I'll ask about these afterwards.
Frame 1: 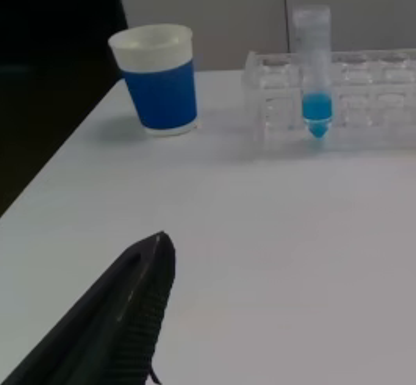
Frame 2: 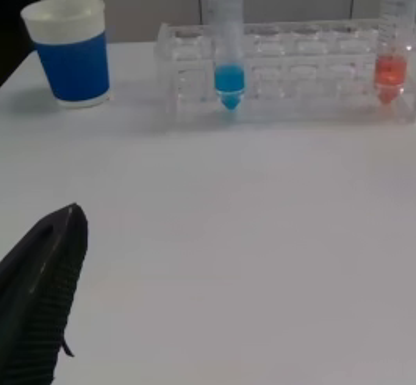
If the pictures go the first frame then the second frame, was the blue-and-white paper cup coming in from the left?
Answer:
no
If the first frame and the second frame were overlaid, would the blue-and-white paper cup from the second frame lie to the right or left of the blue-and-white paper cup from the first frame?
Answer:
left
